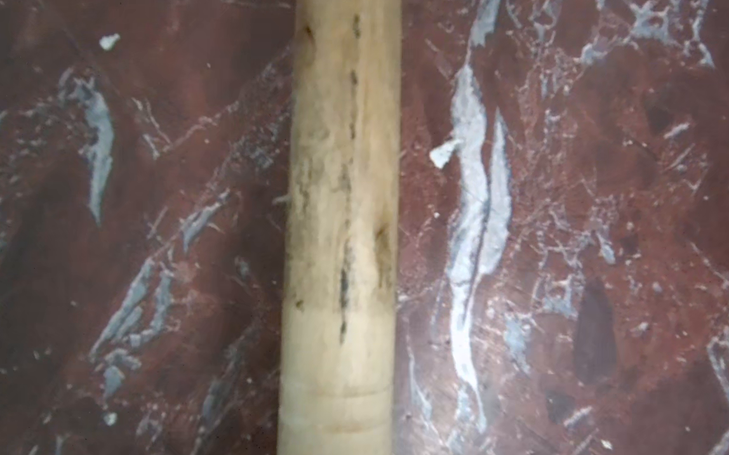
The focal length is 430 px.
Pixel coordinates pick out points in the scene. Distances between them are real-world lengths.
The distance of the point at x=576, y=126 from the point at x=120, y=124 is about 13.9cm.
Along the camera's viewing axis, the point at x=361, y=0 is 8.0cm out.
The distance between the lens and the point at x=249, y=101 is 12.5cm.
